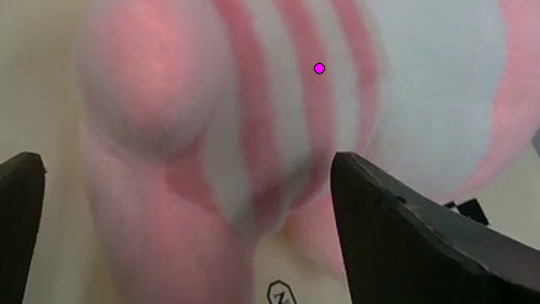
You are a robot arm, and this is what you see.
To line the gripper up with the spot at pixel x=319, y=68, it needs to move 35 millimeters to the right.
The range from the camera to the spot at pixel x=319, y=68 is 150 millimeters.
